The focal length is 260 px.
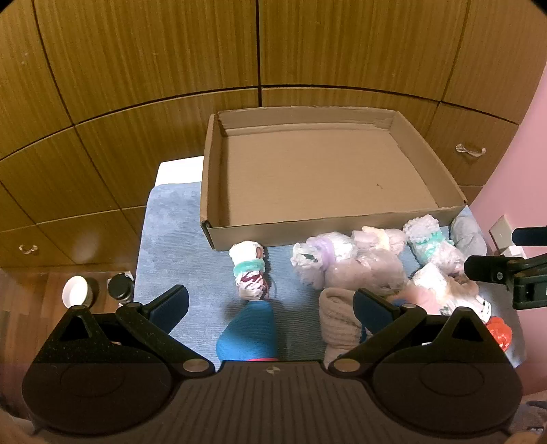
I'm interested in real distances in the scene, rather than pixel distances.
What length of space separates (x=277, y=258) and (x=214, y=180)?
12.1 centimetres

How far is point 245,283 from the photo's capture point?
23.3 cm

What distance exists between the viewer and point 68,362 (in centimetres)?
4.8

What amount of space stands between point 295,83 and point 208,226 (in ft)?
0.816

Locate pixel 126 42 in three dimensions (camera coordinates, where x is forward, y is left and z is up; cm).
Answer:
(23.8, 19.9, 27.2)

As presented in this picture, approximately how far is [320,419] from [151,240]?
0.949 ft

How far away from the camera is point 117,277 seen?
1.808 feet

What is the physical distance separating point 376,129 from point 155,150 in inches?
15.57

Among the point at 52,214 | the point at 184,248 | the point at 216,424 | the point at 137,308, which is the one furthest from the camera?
the point at 52,214

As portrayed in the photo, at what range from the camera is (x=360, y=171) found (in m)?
0.338

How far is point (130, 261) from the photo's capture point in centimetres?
68.5

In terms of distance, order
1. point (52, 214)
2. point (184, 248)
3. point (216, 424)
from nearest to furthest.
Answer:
point (216, 424), point (184, 248), point (52, 214)

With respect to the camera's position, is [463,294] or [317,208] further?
[317,208]

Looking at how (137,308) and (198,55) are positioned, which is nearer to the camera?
(137,308)

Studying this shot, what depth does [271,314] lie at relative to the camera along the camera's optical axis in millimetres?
207

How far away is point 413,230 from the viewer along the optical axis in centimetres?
25.3

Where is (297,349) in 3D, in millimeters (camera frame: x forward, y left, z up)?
(220, -27, -106)

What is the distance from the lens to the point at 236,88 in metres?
0.329

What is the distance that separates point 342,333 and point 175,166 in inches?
12.67

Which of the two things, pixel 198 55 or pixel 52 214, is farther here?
pixel 52 214

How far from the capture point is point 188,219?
30.2 cm

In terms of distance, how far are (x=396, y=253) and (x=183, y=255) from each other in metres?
0.234

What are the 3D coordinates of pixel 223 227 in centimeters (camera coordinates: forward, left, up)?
(23.9, 4.2, 0.7)
